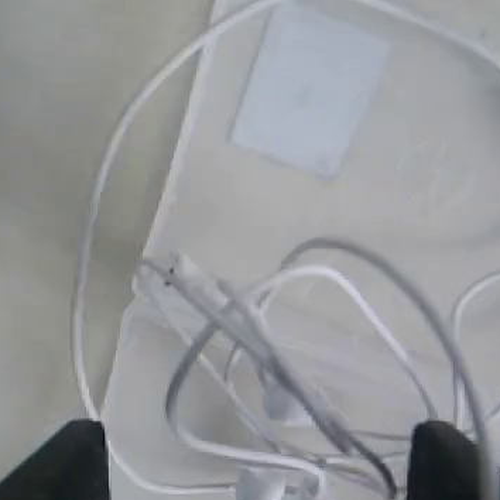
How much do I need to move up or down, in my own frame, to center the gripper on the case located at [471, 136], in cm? The case located at [471, 136] is 4.9 cm up.
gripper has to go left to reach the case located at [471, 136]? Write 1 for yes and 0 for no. 0
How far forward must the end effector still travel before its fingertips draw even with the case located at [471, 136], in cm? Estimated 4.5 cm.
